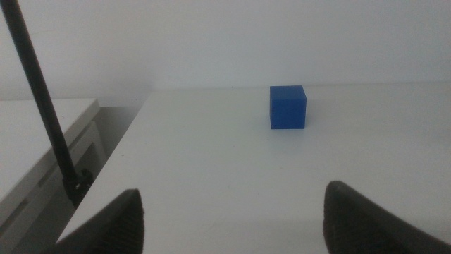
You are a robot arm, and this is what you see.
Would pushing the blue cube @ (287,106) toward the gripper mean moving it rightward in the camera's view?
no
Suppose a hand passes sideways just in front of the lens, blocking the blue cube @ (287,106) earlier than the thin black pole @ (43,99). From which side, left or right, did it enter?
right
